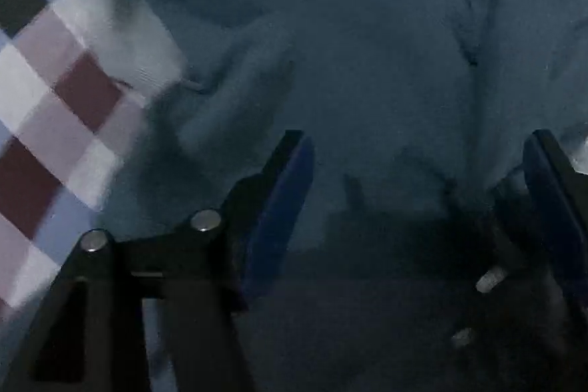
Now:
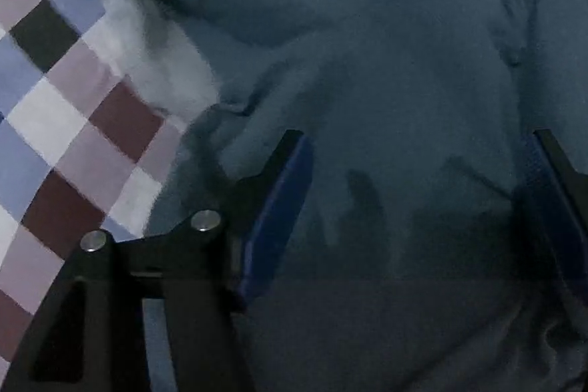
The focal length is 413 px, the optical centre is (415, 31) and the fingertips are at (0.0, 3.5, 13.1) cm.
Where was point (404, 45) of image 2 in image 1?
[366, 31]
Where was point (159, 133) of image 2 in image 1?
[119, 106]
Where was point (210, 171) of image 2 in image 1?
[170, 147]
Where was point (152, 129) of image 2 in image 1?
[112, 102]
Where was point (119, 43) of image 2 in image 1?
[86, 14]
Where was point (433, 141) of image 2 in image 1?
[390, 130]
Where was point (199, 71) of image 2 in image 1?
[163, 47]
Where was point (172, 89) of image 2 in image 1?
[134, 63]
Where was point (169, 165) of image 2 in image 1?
[128, 139]
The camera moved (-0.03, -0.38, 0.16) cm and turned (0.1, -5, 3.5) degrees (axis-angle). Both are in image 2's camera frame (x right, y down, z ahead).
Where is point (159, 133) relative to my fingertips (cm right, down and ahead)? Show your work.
Same point in image 1: (119, 106)
Lens distortion: too large to triangulate
Depth by eye ~ 12.8 cm
Right of the camera ~ -9.5 cm
Down from the camera ~ 3.8 cm
Offset = (right, down, depth) - fingertips = (-9.5, 3.8, 12.8) - (0.0, 3.5, 13.1) = (-9.5, 0.3, -0.3) cm
Would the fingertips close on that exact spot? no
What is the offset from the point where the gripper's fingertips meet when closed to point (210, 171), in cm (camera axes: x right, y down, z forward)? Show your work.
Same point in image 1: (170, 147)
Lens distortion: too large to triangulate
Depth by eye ~ 12.2 cm
Right of the camera ~ -7.0 cm
Down from the camera ~ 4.8 cm
Offset = (right, down, depth) - fingertips = (-7.0, 4.8, 12.2) - (0.0, 3.5, 13.1) = (-7.0, 1.3, -0.9) cm
Would the fingertips close on that exact spot? no
